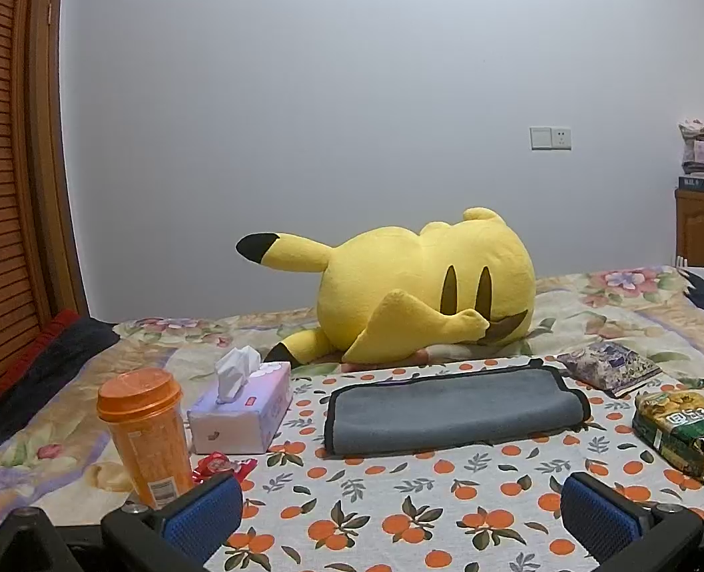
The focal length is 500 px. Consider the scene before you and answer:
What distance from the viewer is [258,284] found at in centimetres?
197.7

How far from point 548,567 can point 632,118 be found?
2.022 meters

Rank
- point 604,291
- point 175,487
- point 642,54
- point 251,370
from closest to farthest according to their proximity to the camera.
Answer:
1. point 175,487
2. point 251,370
3. point 604,291
4. point 642,54

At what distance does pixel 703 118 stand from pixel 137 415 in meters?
2.374

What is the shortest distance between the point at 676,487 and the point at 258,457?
446mm

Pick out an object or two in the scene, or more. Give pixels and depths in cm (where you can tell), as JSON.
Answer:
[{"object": "tissue box", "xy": [241, 411], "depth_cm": 53.1}, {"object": "grey towel", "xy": [454, 409], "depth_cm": 56.4}, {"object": "yellow plush toy", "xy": [421, 288], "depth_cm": 82.5}, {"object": "small red wrapper", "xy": [218, 468]}, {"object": "orange cup", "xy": [144, 435], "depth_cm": 39.2}, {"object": "purple packet", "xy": [611, 365], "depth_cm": 60.4}]

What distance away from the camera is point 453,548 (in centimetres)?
34.8

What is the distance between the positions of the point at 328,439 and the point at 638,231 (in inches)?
74.29

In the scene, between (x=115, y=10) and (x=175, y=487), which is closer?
(x=175, y=487)

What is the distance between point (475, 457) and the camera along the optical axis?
480mm

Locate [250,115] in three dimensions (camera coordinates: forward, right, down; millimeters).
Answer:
(1843, -403, -675)

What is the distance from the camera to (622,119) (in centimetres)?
177.7

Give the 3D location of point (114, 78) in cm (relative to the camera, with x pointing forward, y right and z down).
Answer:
(180.8, -101.5, -91.2)

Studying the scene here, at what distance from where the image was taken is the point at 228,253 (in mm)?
1952

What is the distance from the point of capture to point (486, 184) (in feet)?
6.135

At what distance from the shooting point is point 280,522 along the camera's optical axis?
0.406 metres

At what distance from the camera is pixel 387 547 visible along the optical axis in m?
0.360

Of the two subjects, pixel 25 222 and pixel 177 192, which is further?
pixel 177 192
